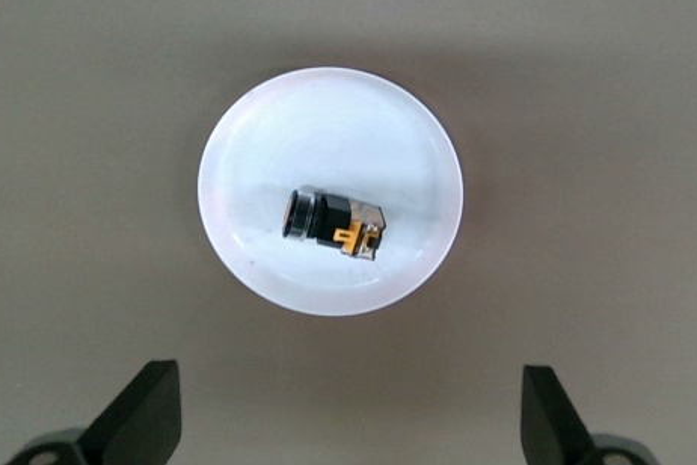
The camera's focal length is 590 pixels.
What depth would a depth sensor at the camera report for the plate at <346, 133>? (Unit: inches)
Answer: 16.3 inches.
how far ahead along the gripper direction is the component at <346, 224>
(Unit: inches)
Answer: 9.2 inches.
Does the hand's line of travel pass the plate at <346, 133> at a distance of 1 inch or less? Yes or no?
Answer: No.
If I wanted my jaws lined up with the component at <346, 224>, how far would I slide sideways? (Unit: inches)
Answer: 0.8 inches to the left.
